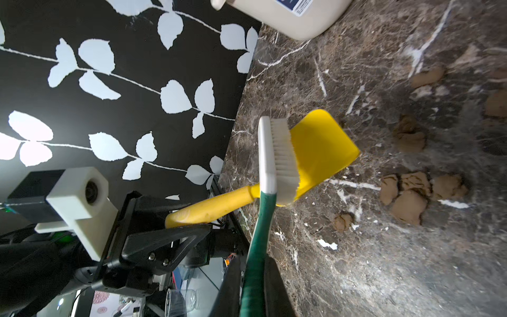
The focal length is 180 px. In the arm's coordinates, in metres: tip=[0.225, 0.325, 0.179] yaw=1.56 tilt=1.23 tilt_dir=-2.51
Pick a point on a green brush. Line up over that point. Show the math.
Green brush: pixel (278, 175)
Spot straight below the gripper: (401, 255)
Gap right in the picture: about -0.001 m
Gap up in the picture: about 0.051 m
Picture right, in the arm's axes = (cos(yaw), sin(yaw)) = (cos(1.56), sin(1.56)) = (0.011, 1.000)
Picture up, in the arm's axes = (-sin(yaw), cos(yaw)) = (-1.000, 0.011)
Move = gap right * picture right + gap up * picture up = -0.001 * (0.011, 1.000) + 0.051 * (-1.000, 0.011) = (-0.051, 0.000) m
Goal = tip + move = (0.225, 0.325) + (-0.051, 0.000) = (0.174, 0.325) m
Length of the move = sqrt((-0.051)^2 + 0.000^2) = 0.051 m
Lined up before the move (within 0.02 m)? 0.051 >= 0.02, so no
